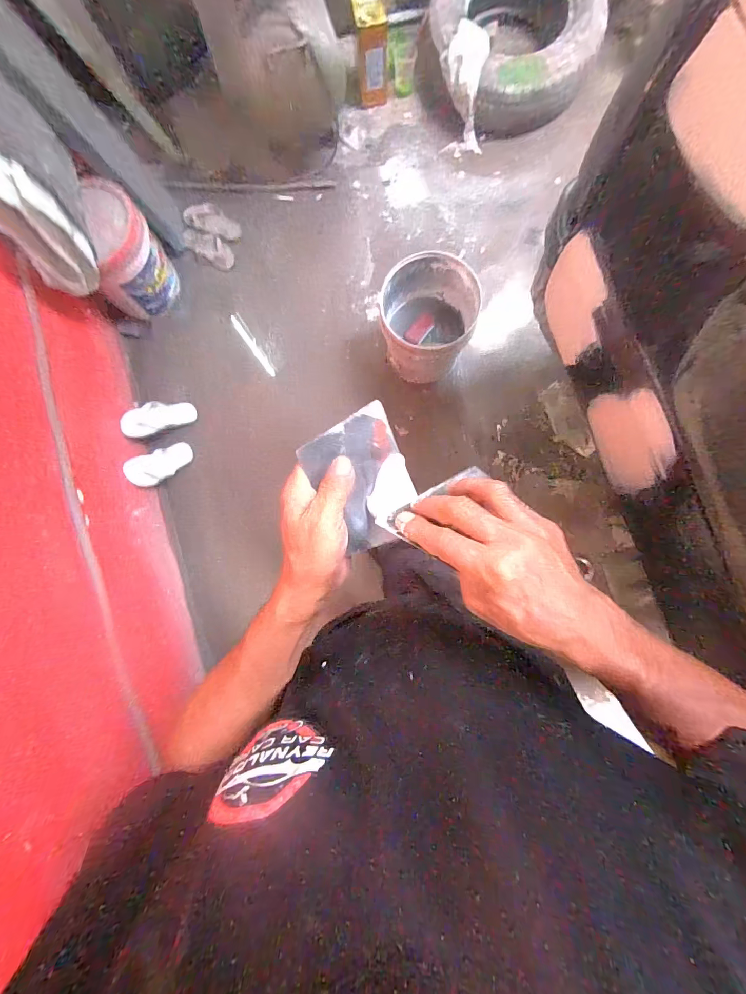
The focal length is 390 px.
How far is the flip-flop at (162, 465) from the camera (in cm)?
135.0
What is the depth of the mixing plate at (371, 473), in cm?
34.7
